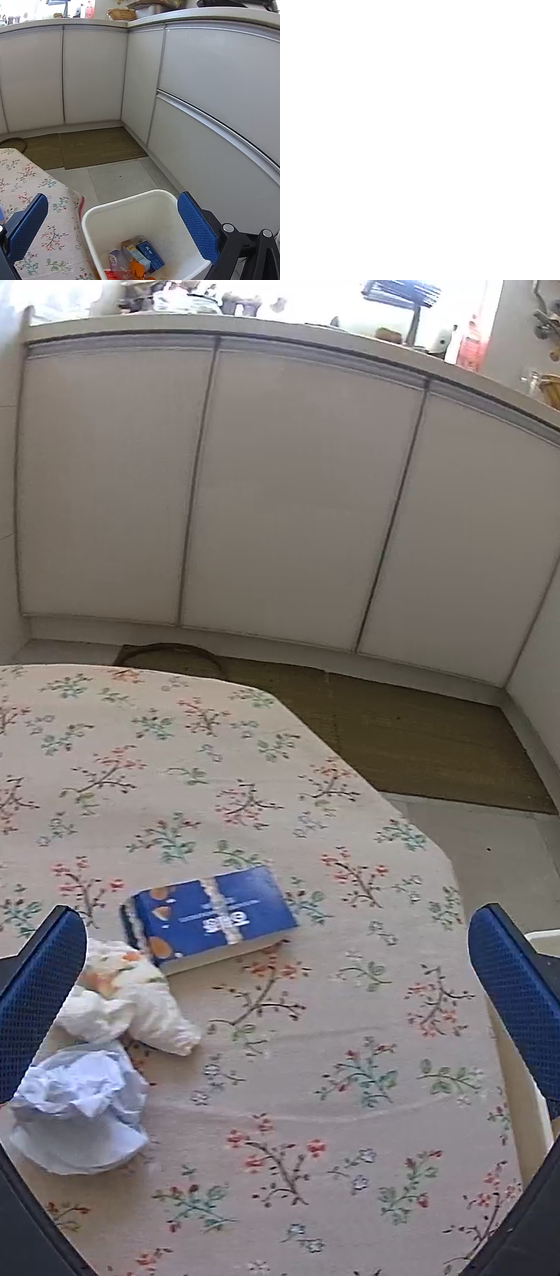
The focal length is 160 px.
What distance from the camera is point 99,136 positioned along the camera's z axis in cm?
107.7

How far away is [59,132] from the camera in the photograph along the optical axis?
1010 millimetres

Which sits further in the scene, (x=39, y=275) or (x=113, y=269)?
(x=113, y=269)

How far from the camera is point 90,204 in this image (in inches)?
23.83

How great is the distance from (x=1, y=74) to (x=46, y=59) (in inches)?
11.55

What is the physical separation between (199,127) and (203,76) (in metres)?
0.18

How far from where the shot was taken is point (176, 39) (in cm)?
55.4

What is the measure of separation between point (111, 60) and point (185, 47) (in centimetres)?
54.9

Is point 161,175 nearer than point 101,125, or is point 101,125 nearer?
point 161,175

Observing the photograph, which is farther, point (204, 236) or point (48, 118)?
point (48, 118)

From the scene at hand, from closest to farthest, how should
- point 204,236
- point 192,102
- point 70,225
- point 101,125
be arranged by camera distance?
point 204,236, point 70,225, point 192,102, point 101,125

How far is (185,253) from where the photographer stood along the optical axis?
1.047 ft

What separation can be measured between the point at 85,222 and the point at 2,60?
955mm

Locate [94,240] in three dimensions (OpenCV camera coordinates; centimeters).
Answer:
(-10.9, 26.1, 35.0)

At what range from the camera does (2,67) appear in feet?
1.95

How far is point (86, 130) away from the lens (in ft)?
3.65

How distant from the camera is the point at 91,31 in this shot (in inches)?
30.32

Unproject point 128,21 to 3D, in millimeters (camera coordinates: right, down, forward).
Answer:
(-37, -775, 847)

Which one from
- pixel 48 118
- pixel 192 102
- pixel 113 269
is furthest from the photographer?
pixel 48 118

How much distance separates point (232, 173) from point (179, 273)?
0.32 m

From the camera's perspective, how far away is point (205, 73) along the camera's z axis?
1.568 ft

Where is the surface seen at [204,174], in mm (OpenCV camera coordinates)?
(236, 117, 537)

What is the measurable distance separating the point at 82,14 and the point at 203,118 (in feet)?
4.52
